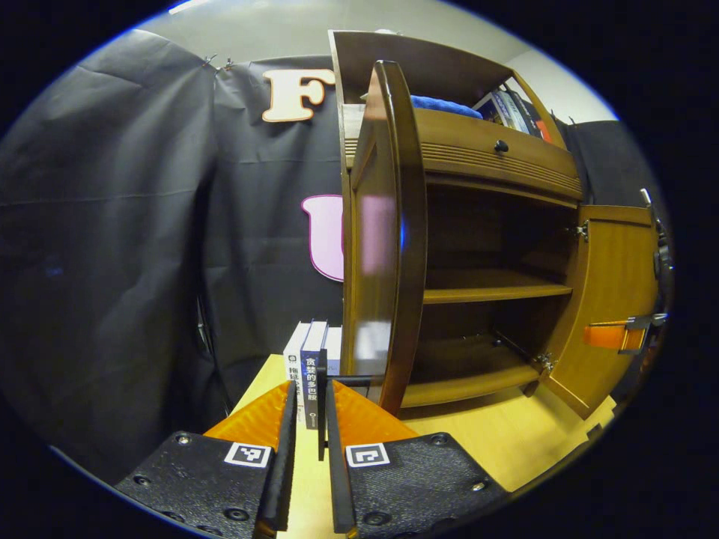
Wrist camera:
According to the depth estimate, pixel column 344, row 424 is 9 cm from the camera.
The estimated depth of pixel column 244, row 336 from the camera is 65 cm.
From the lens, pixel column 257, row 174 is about 61 cm away.
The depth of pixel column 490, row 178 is 31 cm.
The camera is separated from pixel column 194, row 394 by 46 cm.
